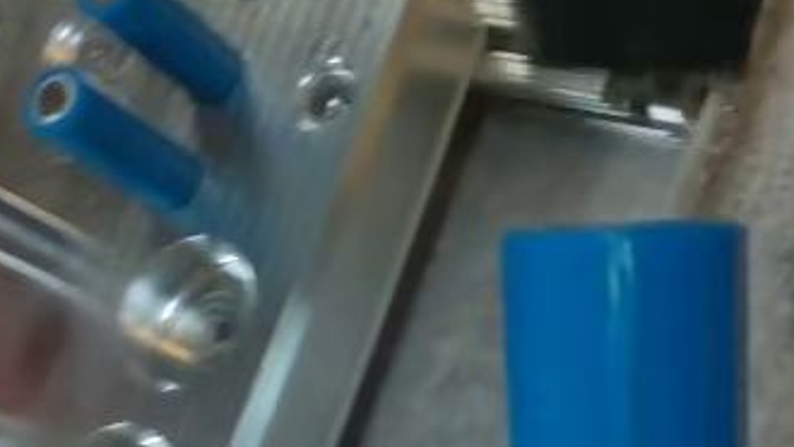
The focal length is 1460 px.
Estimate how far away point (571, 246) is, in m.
0.086
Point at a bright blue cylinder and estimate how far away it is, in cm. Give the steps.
Location: (73, 116)
Endpoints: (32, 86), (195, 192)
Apparent size = √((195 - 32)² + (192 - 86)²) = 194 px
True size ≈ 4.7 cm
Depth = focal length × true size / apparent size = 1460 × 4.7 / 194 = 35.4 cm
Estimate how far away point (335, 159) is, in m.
0.367
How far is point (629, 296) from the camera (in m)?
0.086
